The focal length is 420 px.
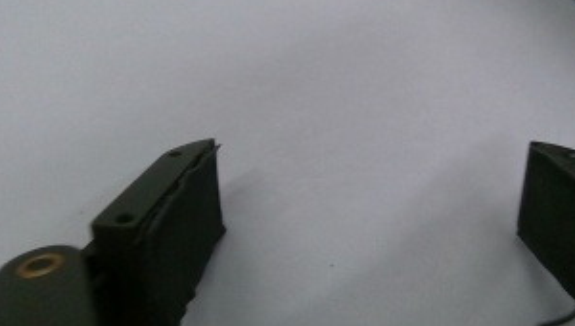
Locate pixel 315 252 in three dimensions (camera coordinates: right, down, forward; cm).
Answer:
(0.7, 2.2, 10.5)

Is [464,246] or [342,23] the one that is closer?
[464,246]

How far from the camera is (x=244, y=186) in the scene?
11.4 centimetres

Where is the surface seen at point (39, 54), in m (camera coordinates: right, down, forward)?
(-0.077, -0.034, 0.137)

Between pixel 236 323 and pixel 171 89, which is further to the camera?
pixel 171 89

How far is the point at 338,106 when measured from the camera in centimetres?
12.3

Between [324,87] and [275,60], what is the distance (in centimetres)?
1.9

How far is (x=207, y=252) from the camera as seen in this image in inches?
3.75

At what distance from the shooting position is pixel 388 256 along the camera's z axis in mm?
103

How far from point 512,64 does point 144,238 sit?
4.68 inches

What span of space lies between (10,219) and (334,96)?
9.2cm

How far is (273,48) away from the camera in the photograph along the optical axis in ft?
0.436

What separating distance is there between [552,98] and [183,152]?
0.109 meters

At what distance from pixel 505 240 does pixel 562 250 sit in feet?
0.091

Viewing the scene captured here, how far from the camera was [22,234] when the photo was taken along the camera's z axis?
113 mm

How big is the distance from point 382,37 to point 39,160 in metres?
0.107

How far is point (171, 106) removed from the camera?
0.126 m

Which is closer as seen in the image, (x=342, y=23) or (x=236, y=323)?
(x=236, y=323)

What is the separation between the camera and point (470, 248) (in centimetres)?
10.2

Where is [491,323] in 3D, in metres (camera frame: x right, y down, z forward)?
(0.048, 0.038, 0.095)

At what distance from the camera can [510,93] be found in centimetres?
12.1
